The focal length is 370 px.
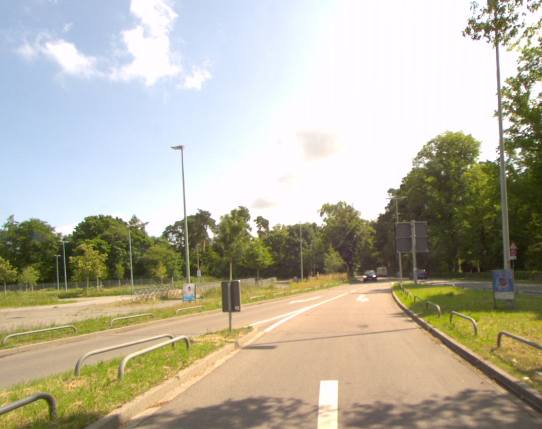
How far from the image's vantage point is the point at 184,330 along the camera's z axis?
12.1m

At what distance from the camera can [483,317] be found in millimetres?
9235

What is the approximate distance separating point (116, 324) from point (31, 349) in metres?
3.51

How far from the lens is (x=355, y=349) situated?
727cm

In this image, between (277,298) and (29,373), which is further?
(277,298)

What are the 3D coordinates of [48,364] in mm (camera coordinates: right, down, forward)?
(-4598, 3208, 8456)

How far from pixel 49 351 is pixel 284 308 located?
9.51 metres

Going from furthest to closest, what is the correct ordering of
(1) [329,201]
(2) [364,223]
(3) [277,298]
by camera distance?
(1) [329,201], (2) [364,223], (3) [277,298]

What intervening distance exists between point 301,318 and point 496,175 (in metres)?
25.8

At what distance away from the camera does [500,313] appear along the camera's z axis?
966 centimetres

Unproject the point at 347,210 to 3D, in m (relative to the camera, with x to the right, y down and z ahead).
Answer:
(14.99, -0.81, 69.93)

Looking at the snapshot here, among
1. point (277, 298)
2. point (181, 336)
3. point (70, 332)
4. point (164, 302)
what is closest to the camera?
point (181, 336)

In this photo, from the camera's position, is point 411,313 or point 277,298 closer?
point 411,313

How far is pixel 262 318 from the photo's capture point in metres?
14.0

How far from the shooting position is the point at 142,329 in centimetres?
1298

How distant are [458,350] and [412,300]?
10098mm

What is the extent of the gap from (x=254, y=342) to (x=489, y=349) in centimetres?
523

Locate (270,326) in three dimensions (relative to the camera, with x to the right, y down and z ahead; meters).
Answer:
(0.06, 3.41, 11.16)

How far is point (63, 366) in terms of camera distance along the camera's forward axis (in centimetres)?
789

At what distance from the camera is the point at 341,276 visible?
52.1 m

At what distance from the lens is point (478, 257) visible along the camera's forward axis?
47600mm

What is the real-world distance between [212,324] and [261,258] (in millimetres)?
21911

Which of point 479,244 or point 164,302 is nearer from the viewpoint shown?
point 164,302
